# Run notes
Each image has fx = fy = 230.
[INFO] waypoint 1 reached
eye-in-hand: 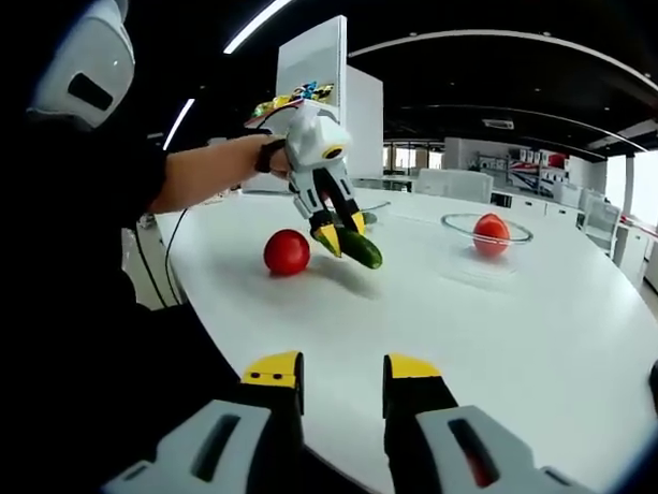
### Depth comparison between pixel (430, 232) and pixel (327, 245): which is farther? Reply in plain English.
It's pixel (430, 232).

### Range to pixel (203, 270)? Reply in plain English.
It's 0.374 m away.

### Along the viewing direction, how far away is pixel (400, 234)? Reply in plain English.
Estimated at 0.545 m.

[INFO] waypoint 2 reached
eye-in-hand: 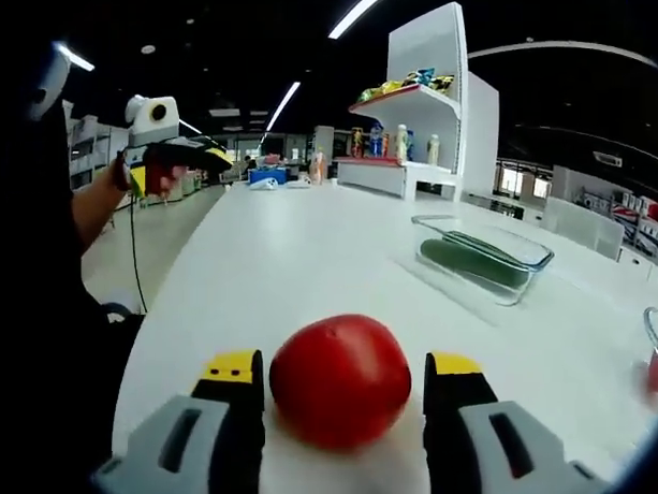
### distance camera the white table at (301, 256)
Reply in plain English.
That's 0.322 m.

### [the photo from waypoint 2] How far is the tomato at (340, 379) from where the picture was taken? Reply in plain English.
About 0.069 m.

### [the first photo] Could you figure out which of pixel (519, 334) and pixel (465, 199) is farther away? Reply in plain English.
Pixel (465, 199) is further.

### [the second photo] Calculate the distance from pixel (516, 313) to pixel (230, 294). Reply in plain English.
Around 0.317 m.

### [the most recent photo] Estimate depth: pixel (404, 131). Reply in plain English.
About 0.907 m.

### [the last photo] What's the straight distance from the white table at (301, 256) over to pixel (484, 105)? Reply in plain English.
Close to 3.658 m.

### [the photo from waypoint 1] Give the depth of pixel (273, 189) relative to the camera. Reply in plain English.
Roughly 1.345 m.

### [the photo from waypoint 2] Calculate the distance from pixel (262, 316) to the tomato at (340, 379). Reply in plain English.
0.139 m or so.

